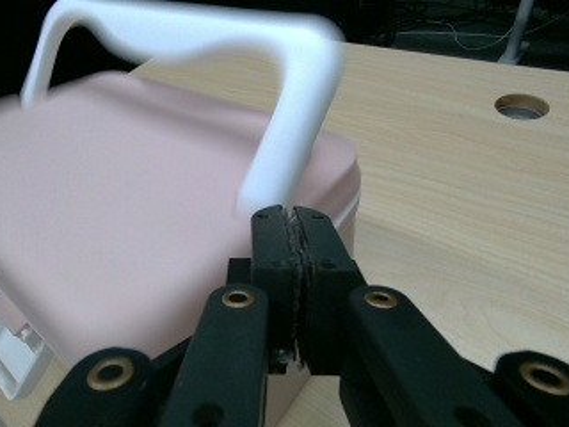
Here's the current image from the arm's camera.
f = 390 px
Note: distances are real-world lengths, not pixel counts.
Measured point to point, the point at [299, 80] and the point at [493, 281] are 23.7 cm apart.
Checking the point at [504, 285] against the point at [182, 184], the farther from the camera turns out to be the point at [504, 285].
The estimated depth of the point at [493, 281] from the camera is 29.6 cm.
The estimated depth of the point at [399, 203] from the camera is 35.7 cm.
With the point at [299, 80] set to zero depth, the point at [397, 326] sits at -7.3 cm.
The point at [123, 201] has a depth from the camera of 16.3 cm.
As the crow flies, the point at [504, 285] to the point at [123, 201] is 26.9 cm.
